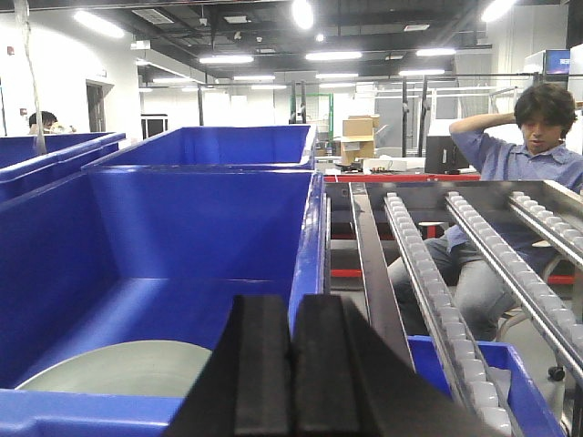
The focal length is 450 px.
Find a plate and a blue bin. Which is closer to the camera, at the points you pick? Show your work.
Plate: at (148, 368), depth ≈ 46.6 cm
Blue bin: at (274, 147), depth ≈ 109.2 cm
Depths: 46.6 < 109.2
Closer to the camera: plate
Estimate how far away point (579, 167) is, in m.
1.608
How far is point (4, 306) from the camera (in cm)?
47.1
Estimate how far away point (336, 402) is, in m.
0.081
